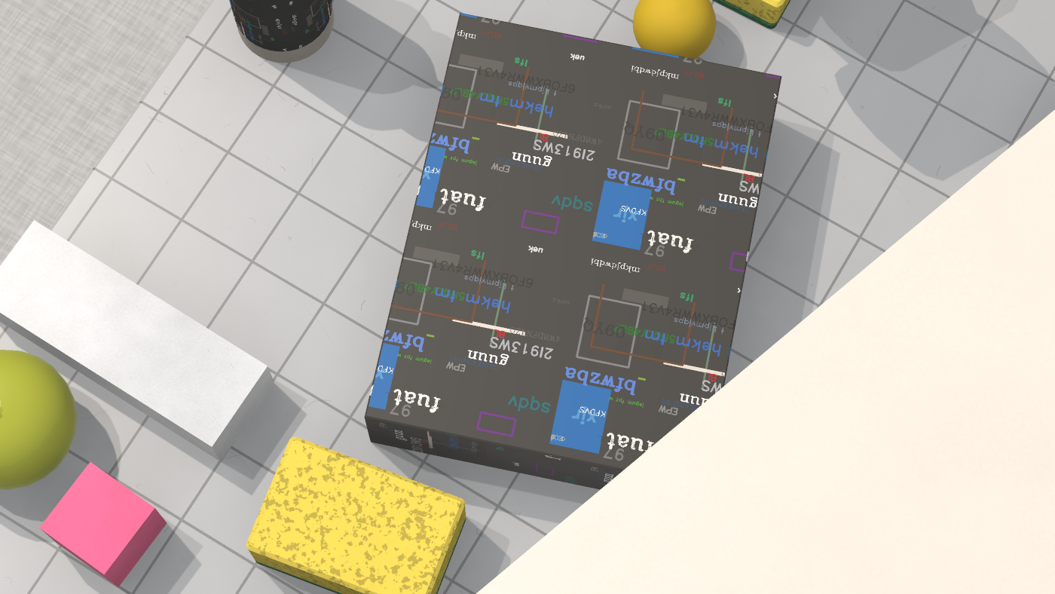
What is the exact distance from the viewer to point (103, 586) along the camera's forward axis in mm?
1026

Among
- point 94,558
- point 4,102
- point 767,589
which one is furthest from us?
point 4,102

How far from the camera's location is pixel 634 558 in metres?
0.416

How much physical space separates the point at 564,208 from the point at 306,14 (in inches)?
6.51

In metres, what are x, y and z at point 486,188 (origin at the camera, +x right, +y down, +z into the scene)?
(-0.020, -0.053, 1.030)

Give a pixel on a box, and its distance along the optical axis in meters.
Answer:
(570, 252), 1.021 meters

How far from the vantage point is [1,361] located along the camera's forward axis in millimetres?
1000

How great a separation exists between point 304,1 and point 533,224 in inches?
6.29

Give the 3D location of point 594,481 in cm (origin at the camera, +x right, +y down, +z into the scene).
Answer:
(3.3, 8.9, 102.6)

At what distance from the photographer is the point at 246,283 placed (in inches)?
42.15

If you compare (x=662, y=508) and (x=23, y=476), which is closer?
(x=662, y=508)

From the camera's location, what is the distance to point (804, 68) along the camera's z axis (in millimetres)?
1109

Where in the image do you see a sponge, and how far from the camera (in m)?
(354, 525), 0.994 m

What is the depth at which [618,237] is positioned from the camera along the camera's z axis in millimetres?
1023

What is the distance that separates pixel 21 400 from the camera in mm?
990

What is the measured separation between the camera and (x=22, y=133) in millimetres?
1810

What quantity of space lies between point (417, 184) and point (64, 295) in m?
0.187

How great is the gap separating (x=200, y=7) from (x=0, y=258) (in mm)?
279
